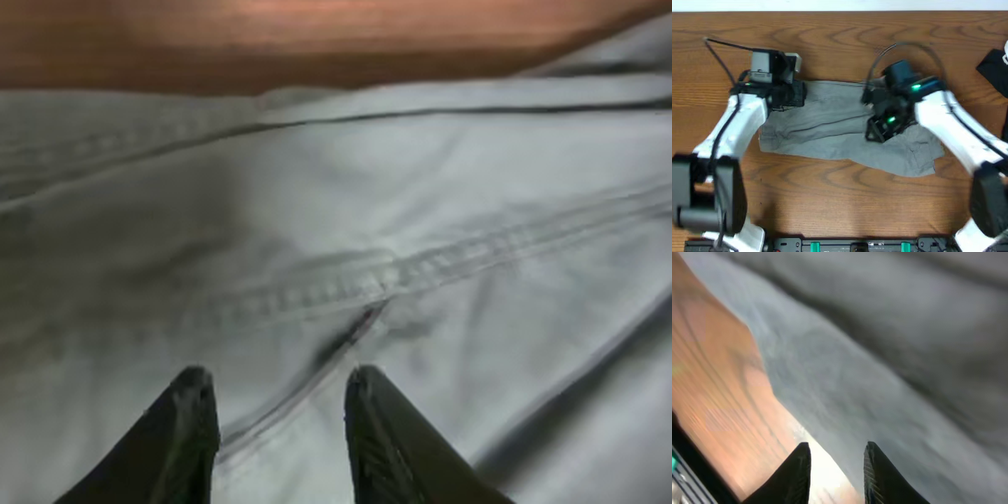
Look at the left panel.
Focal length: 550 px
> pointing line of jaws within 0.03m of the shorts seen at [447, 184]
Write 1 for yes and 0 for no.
0
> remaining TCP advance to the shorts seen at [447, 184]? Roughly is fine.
Around 5in.
